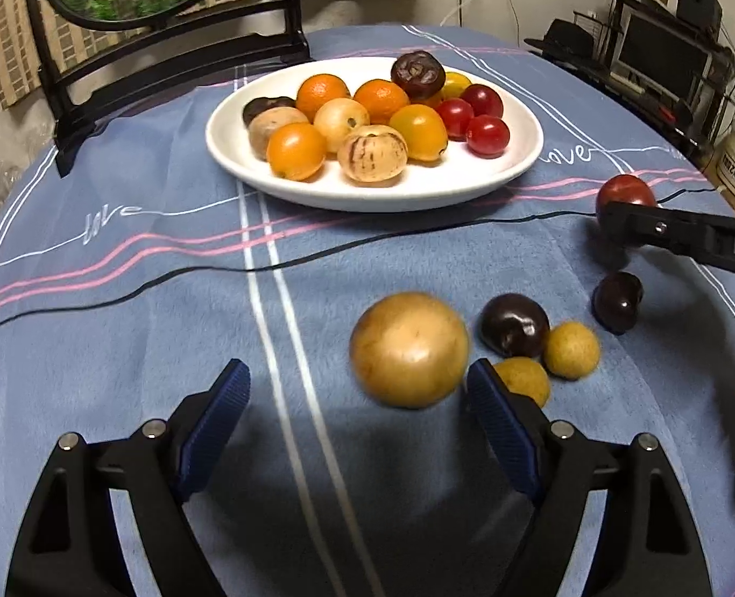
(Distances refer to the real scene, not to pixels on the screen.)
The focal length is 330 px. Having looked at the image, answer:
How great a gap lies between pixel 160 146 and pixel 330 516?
12.34 inches

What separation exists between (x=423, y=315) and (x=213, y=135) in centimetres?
18.3

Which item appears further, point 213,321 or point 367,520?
point 213,321

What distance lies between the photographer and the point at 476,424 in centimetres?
12.2

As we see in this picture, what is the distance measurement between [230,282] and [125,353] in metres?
0.07

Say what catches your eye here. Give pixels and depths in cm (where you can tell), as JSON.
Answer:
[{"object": "dark plum", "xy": [514, 324], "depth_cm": 12.6}, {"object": "blue striped cloth", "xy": [116, 308], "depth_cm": 14.7}, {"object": "monitor", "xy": [659, 56]}, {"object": "big tan fruit", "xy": [409, 349], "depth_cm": 11.1}, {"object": "large red fruit", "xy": [624, 193], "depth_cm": 13.1}, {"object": "white oval plate", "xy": [374, 196], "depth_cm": 14.6}]

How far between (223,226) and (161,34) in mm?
323

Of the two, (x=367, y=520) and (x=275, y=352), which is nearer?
(x=367, y=520)

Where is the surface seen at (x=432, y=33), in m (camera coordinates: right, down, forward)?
(0.116, -0.447, 0.422)

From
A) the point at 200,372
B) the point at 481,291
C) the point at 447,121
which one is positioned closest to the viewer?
the point at 200,372

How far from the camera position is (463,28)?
0.47 meters

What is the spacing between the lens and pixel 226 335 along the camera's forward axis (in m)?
0.14

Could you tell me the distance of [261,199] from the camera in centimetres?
19.6

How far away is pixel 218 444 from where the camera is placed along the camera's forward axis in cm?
8.4

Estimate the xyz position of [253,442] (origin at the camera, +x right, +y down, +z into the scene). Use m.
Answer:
(-0.044, 0.058, 0.117)

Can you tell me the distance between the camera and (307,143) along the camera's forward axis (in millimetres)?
175

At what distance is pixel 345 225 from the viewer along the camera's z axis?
177 mm

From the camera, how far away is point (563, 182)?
0.683 ft
